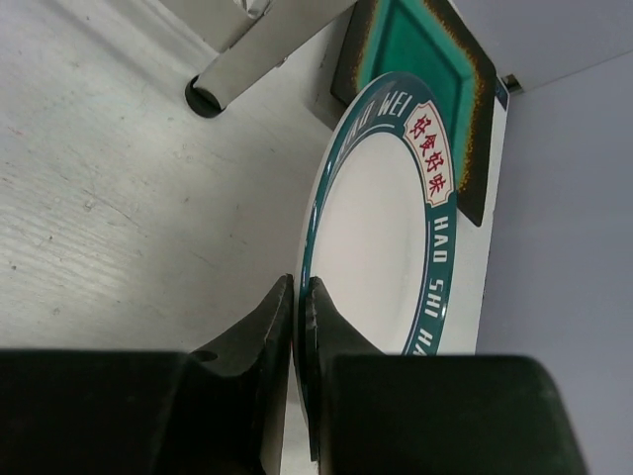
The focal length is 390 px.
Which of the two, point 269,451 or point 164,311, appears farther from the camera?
point 164,311

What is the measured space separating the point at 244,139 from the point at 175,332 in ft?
0.392

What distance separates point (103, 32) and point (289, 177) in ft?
0.414

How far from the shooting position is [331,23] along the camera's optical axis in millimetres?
301

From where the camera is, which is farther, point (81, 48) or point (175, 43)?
point (175, 43)

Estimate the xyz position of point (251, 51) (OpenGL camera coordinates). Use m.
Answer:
(-0.029, 0.086, -0.173)

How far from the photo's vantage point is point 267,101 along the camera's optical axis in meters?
0.252

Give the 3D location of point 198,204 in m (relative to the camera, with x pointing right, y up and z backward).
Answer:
(-0.065, 0.021, -0.212)

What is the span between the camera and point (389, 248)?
23.7 cm

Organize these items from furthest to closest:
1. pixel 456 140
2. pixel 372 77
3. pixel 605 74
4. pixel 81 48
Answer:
1. pixel 605 74
2. pixel 456 140
3. pixel 372 77
4. pixel 81 48

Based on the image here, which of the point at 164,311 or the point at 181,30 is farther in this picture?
the point at 181,30

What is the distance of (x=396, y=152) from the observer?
220mm

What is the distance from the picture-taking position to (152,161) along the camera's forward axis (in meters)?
0.198

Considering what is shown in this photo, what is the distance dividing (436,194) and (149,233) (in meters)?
0.182

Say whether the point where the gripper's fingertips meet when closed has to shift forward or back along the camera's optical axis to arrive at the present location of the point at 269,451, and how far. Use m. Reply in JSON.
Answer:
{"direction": "back", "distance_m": 0.079}

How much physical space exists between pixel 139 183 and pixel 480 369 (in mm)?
194

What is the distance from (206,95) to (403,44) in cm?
21.6

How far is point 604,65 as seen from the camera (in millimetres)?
491

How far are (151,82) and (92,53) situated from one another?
0.029 meters

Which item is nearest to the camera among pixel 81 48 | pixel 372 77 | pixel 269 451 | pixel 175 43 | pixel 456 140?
pixel 269 451

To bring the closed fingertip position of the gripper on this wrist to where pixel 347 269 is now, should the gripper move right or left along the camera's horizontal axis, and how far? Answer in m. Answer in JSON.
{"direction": "right", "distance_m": 0.022}

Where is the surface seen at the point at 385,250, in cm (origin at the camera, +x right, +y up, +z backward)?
(4.1, -0.4, -23.3)

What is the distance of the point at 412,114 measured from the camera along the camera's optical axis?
0.690 ft

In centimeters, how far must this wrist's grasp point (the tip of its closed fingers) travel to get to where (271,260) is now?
9.3

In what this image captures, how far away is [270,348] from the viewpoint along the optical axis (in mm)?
81

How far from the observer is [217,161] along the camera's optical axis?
22.3 cm

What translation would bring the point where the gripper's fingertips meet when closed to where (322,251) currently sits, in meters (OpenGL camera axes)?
(0.009, 0.013, -0.026)
